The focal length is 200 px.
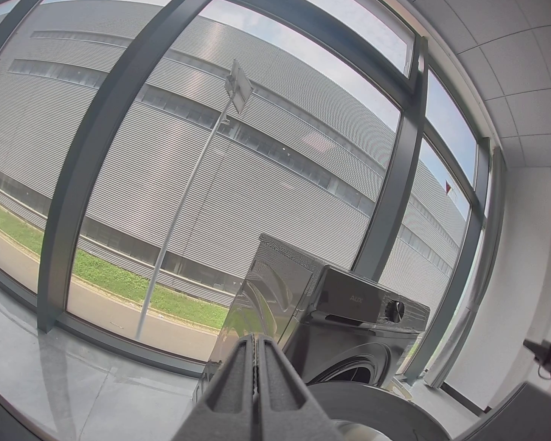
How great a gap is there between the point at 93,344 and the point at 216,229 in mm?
875

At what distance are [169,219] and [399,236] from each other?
138.5cm

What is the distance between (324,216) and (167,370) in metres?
1.17

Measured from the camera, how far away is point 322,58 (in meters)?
1.00

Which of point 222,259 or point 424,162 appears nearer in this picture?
point 222,259

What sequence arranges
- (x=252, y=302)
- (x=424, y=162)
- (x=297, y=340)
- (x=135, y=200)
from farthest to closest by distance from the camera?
(x=424, y=162) > (x=135, y=200) > (x=252, y=302) > (x=297, y=340)

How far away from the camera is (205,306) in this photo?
866mm

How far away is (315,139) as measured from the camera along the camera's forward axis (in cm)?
101.1

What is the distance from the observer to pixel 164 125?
0.76 metres

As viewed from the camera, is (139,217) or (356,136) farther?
(356,136)

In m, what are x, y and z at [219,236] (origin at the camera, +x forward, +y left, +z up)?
(0.871, 0.252, -0.073)

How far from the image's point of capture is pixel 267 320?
462 mm

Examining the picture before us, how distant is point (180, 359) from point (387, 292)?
1026 millimetres

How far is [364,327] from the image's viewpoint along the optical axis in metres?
0.43

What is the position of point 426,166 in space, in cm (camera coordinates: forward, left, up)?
(131.1, -116.7, 42.0)

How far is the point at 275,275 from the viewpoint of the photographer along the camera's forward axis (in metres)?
0.53

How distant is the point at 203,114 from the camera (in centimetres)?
81.5

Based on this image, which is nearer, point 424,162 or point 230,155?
point 230,155

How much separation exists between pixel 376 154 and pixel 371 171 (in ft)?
0.41

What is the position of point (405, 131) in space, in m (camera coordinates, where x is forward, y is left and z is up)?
(1.152, -0.886, 0.601)

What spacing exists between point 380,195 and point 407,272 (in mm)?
621

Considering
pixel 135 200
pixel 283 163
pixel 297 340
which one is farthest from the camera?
pixel 283 163

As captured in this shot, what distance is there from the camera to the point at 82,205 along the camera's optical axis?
0.62 m
